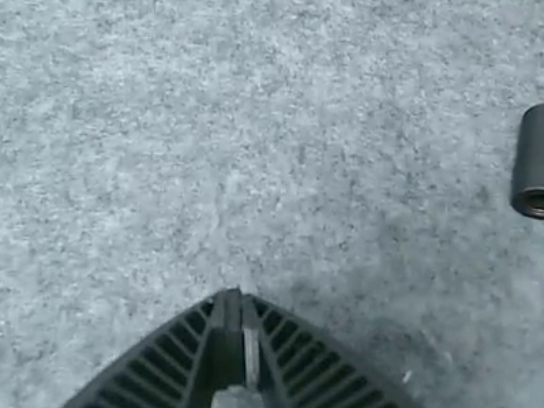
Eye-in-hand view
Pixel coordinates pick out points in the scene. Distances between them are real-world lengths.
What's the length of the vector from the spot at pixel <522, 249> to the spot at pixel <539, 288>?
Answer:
1.3 centimeters
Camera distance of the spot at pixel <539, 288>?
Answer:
18.4 centimeters
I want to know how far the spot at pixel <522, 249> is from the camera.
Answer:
19.0 centimeters
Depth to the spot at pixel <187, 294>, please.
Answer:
17.7 centimeters
